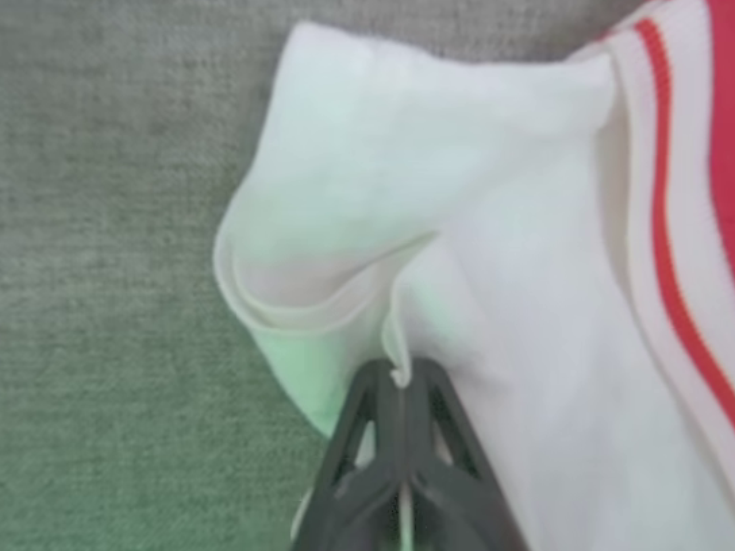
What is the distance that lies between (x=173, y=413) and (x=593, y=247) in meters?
0.074

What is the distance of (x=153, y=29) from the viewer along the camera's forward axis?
0.108 meters

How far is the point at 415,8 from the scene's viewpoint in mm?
116

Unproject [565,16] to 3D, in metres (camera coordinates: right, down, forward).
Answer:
(0.036, -0.047, 0.120)

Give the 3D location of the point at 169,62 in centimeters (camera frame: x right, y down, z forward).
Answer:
(-3.2, -3.4, 10.8)

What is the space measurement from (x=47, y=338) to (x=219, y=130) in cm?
4.2

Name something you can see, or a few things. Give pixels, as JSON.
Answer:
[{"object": "white sleeve", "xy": [492, 216]}]

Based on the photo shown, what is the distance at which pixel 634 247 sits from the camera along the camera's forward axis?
0.360 ft

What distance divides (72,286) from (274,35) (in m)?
0.052

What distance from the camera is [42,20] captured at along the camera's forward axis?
10.6 centimetres

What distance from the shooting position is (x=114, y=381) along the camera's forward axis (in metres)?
0.106

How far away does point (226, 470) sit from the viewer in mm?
108

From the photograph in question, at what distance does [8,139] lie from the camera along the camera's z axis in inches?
4.10

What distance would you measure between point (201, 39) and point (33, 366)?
58mm

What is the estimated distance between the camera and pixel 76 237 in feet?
0.344
